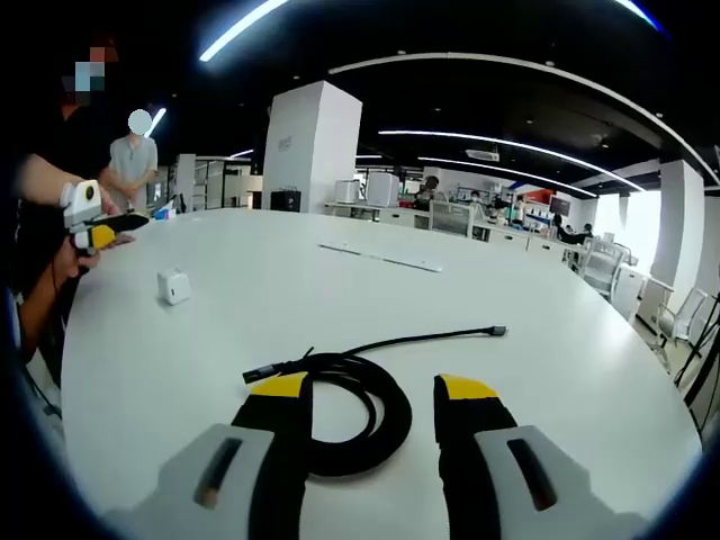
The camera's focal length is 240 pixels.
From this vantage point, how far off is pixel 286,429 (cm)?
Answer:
6.7 centimetres.
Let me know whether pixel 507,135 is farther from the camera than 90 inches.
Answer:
Yes.
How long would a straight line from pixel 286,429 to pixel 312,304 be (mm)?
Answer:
219 millimetres.
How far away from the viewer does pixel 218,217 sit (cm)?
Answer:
111.4 centimetres.
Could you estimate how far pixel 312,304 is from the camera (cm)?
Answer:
28.0 centimetres.
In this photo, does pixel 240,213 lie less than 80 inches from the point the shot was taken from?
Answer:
Yes.
